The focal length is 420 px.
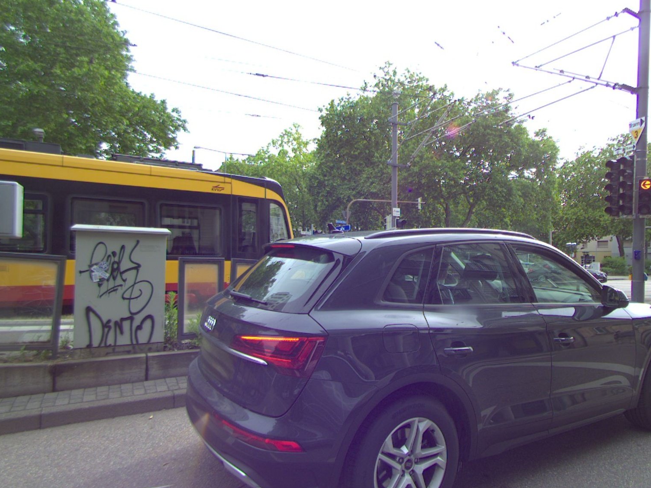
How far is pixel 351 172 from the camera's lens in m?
46.8

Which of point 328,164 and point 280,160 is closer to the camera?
point 328,164

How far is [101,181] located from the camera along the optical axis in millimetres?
9501

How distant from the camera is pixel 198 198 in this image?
1037cm

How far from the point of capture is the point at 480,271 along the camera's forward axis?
117 inches

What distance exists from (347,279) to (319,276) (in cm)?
16

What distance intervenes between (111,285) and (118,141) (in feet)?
105

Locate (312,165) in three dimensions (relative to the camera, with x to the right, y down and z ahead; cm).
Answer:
(-137, -865, 4868)

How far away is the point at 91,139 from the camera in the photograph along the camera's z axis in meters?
28.4

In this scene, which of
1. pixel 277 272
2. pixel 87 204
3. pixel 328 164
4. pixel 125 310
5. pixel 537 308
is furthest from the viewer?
pixel 328 164

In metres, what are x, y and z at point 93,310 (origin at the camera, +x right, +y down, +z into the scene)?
(-2.25, 0.63, 4.26)

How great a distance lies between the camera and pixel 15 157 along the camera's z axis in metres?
8.87

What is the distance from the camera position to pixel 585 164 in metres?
68.0

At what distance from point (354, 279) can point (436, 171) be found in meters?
35.1

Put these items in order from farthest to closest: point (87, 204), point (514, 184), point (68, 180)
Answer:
point (514, 184) > point (87, 204) > point (68, 180)

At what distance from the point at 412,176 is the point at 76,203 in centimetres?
2930

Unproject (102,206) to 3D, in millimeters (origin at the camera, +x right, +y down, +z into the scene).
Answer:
(-5869, -933, 11591)

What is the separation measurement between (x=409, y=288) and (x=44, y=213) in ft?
29.3

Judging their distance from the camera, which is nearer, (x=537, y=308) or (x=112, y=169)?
(x=537, y=308)

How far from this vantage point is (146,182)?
9.92m

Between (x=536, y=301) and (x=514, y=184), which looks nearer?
(x=536, y=301)

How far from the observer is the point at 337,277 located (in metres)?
2.23

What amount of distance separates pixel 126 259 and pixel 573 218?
8158cm
